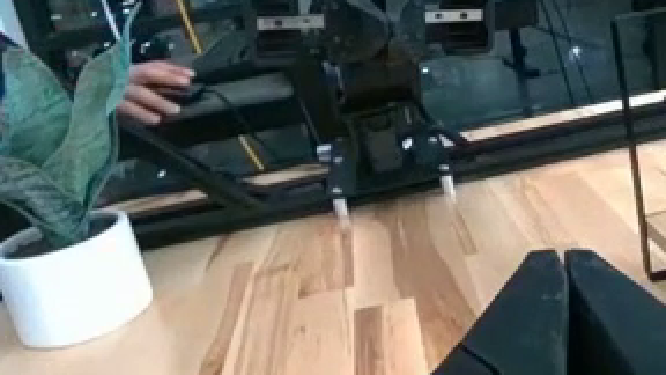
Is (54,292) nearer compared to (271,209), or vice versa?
(54,292)

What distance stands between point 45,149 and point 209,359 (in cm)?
19.8

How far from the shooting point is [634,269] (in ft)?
1.68

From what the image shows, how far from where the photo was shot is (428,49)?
585 mm

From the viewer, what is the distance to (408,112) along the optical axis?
75.9cm

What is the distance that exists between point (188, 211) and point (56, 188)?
21.4 centimetres

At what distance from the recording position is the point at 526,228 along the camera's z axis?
0.62 meters

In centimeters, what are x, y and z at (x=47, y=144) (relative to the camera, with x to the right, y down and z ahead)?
(-20.1, -3.2, 60.2)

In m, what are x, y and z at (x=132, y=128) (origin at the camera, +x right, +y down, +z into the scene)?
(-0.182, -0.057, 0.762)

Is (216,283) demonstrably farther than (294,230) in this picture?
No

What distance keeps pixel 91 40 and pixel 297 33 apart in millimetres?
3466

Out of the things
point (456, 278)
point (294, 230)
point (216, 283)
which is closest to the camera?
point (456, 278)

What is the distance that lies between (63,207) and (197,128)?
52.7cm

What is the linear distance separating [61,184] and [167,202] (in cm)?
25.8

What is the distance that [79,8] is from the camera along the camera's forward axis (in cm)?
379.9

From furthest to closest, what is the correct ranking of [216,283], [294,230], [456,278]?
[294,230] → [216,283] → [456,278]

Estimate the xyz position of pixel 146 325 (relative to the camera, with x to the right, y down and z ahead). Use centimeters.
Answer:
(-13.9, 10.6, 63.3)

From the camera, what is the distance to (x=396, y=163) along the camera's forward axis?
30.12 inches

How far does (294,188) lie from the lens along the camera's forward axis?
31.98 inches

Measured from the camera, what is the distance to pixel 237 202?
2.565 ft

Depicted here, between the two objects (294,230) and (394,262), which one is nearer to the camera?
(394,262)

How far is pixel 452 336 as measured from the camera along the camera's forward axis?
1.623 feet

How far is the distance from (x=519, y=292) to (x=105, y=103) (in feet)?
1.80
